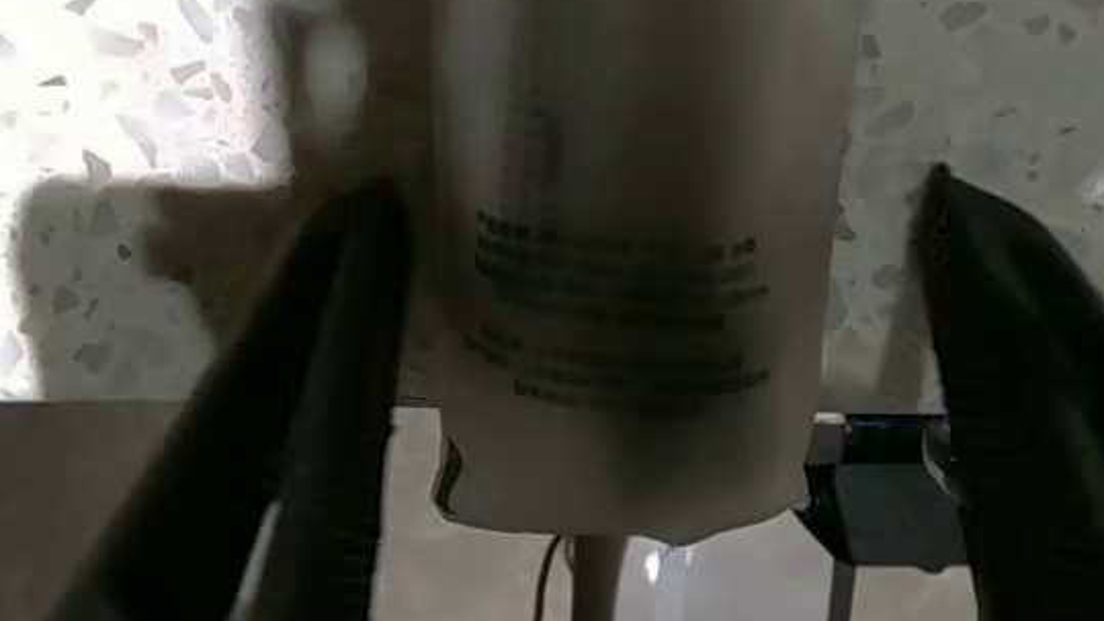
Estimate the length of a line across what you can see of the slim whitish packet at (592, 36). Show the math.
Physical size: about 3.8 cm
Edge pixels: (432, 31), (858, 45)
Size in pixels = sqrt((858 - 432)^2 + (45 - 31)^2) = 426 px
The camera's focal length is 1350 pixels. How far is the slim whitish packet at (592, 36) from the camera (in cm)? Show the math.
Distance = focal length * physical size / size in pixels = 1350 * 3.8 / 426 = 12.0 cm
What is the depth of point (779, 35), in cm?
11.6
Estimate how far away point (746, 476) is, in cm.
13.4
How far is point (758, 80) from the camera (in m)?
0.12
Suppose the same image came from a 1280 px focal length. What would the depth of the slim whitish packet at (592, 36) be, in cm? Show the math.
Distance = focal length * physical size / size in pixels = 1280 * 3.8 / 426 = 11.4 cm
